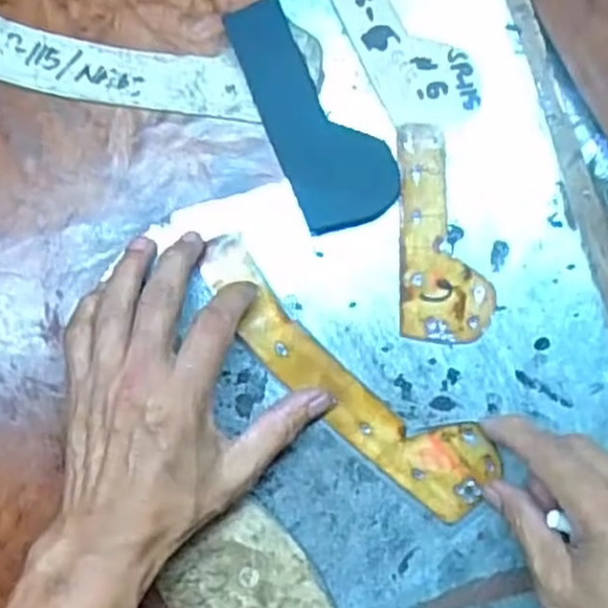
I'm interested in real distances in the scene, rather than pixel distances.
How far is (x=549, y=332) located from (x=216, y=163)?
0.20m

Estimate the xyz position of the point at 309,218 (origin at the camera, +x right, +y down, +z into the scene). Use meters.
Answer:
(0.003, -0.046, 0.405)

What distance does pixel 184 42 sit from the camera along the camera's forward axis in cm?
40.4

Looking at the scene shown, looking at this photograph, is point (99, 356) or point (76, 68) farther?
point (76, 68)

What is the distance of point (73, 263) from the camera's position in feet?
1.31

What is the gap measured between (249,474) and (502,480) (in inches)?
5.20

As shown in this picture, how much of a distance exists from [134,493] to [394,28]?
0.916ft

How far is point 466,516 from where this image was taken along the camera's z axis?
0.39 m

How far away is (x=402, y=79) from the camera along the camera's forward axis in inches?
16.05

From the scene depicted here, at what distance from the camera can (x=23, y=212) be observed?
0.40m

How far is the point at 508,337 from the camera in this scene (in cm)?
39.9

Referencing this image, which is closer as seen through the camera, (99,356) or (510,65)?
(99,356)

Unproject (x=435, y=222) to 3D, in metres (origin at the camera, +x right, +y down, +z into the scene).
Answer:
(0.072, -0.044, 0.404)

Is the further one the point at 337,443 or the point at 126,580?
the point at 337,443

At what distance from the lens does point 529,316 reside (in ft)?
1.31

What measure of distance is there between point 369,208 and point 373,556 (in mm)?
186

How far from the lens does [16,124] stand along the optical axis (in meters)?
0.40

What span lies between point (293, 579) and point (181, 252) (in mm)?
181

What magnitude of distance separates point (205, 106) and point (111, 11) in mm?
74

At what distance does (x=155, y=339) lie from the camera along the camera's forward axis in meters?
0.36

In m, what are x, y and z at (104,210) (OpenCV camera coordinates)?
(-0.107, -0.050, 0.402)
